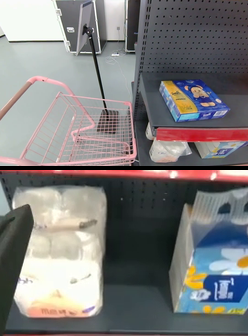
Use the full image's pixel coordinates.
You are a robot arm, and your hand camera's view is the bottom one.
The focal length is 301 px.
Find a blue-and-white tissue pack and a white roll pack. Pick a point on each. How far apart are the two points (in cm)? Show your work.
Blue-and-white tissue pack: pixel (225, 259), depth ≈ 43.7 cm
White roll pack: pixel (60, 248), depth ≈ 46.9 cm
Difference in the image plane ≈ 24.7 cm
Depth difference = 46.9 - 43.7 = 3.2 cm
Total distance = sqrt(difference in the image plane^2 + depth difference^2) = sqrt(24.7^2 + 3.2^2) = 24.9 cm
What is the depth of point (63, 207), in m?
0.518
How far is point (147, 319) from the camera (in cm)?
55.4
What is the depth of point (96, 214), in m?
0.525
